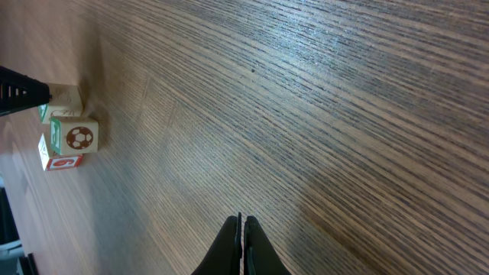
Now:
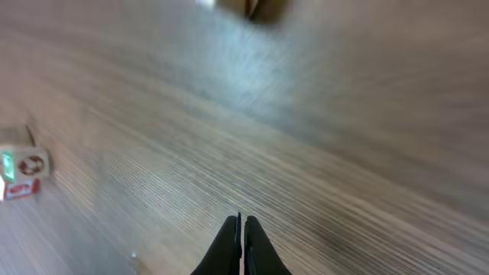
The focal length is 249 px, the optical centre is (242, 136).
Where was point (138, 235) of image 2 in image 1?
hidden
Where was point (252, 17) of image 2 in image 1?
out of view
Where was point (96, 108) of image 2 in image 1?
[166, 81]
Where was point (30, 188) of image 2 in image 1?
[75, 162]
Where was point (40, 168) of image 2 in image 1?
[88, 142]
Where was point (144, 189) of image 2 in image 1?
[221, 204]
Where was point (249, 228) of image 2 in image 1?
on the gripper
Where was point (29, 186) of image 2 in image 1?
[74, 160]
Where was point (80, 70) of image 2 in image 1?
[151, 28]
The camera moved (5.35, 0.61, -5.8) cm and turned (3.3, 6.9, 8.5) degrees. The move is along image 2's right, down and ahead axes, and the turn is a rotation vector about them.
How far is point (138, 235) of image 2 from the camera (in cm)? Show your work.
In image 1: hidden, so can't triangulate
Estimated depth ≈ 19.6 cm
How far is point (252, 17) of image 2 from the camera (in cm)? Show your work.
In image 1: out of view, so can't triangulate
Estimated depth ≈ 12.9 cm
